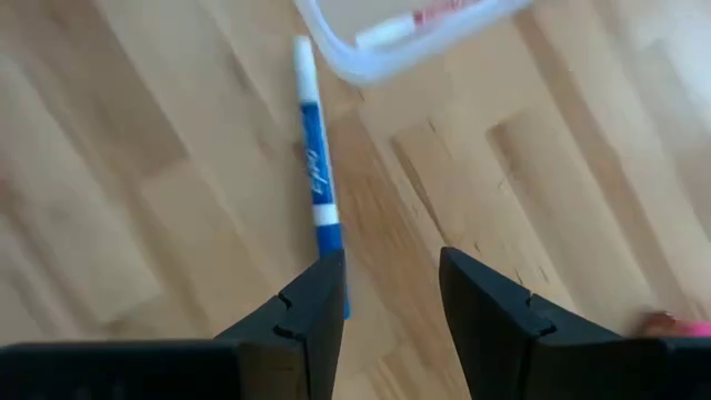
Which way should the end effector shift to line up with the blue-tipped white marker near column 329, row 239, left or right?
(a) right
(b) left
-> b
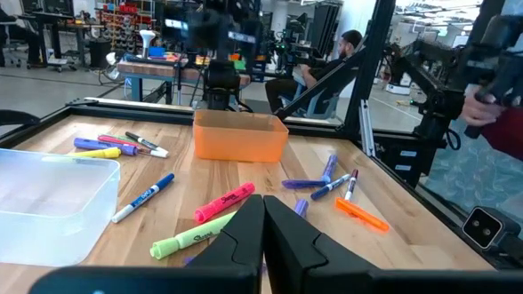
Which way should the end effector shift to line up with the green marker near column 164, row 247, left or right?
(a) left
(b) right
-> a
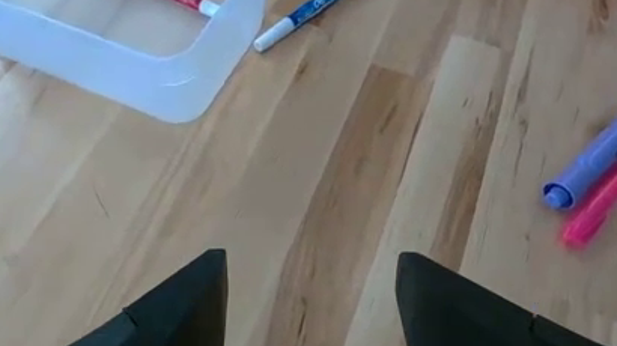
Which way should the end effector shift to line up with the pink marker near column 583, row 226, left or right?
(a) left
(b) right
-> b
